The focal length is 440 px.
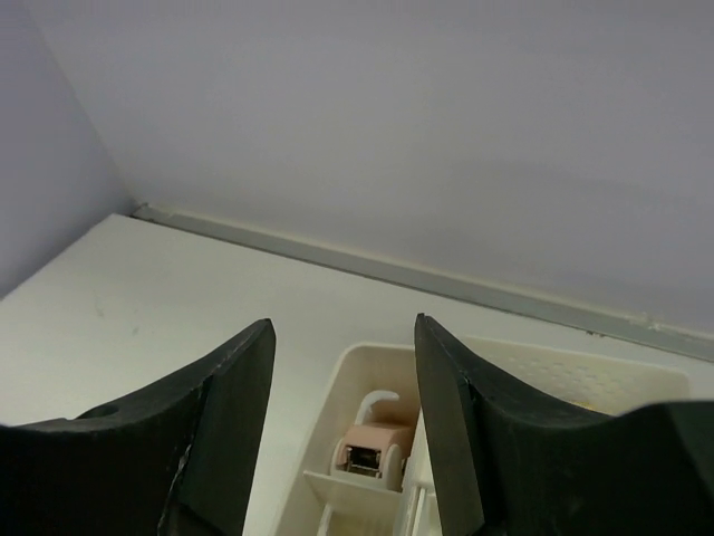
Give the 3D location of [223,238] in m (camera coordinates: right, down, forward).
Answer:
(-0.161, -0.039, 0.523)

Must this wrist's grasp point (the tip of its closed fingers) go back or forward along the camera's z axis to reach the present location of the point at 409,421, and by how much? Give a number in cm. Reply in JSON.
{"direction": "forward", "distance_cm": 6.4}

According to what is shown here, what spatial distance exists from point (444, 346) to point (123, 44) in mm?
452

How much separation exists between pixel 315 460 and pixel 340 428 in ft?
0.070

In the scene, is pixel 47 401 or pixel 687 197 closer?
pixel 687 197

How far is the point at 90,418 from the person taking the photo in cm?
7.0

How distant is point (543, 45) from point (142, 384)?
0.395 metres

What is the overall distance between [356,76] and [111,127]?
0.333 metres

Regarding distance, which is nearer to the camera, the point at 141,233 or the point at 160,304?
the point at 160,304

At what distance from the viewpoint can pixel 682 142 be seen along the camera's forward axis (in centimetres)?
27.7

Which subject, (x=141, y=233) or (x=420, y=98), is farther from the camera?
(x=141, y=233)

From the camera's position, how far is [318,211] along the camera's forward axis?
46.1 cm

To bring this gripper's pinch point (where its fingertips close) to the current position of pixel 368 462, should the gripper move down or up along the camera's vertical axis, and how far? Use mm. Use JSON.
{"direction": "down", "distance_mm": 64}

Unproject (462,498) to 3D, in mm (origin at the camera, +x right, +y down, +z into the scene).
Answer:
(19, 42, 81)

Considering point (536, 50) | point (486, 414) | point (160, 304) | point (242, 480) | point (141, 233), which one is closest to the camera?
point (486, 414)

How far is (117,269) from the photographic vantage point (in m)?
0.490

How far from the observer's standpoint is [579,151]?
0.308 m

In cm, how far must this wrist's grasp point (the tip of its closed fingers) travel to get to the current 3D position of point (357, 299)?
27.0

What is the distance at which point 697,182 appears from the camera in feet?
0.949

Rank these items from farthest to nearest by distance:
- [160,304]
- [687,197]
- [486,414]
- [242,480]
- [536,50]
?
[160,304] > [687,197] > [536,50] > [242,480] > [486,414]

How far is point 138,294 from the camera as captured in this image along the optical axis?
1.501 feet

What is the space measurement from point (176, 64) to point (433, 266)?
12.12 inches

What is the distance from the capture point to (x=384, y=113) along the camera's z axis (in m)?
0.350

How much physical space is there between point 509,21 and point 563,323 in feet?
0.802

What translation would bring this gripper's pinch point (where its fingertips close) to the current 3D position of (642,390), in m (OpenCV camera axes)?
(0.157, 0.045, 0.085)

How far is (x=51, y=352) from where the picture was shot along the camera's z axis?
410 mm

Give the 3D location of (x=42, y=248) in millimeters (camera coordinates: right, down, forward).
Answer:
(-378, -27, 521)
